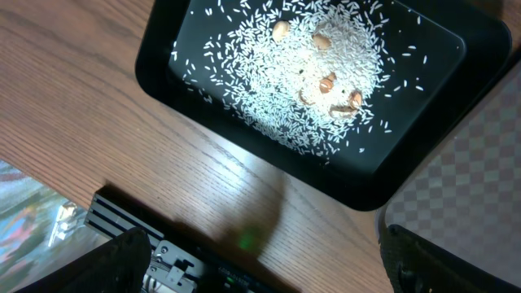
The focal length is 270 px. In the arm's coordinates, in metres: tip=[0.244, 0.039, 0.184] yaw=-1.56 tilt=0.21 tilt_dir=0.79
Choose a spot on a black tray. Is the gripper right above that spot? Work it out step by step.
Black tray: at (464, 41)
Where the gripper would land: (289, 124)
Gap right in the picture ≈ 0.148 m
Gap up in the picture ≈ 0.081 m
Picture right, in the arm's axes = (cos(yaw), sin(yaw)) = (cos(-1.56), sin(-1.56)) = (0.011, -1.000)
Picture up, in the arm's axes = (-sin(yaw), cos(yaw)) = (1.000, 0.011)
Move = gap right * picture right + gap up * picture up = 0.148 * (0.011, -1.000) + 0.081 * (1.000, 0.011) = (0.083, -0.147) m
New position = tip + move = (0.244, 0.039) + (0.083, -0.147) = (0.327, -0.108) m
Length of the move = sqrt(0.083^2 + (-0.147)^2) = 0.169 m
Lined up (within 0.02 m)? 0.169 >= 0.02, so no
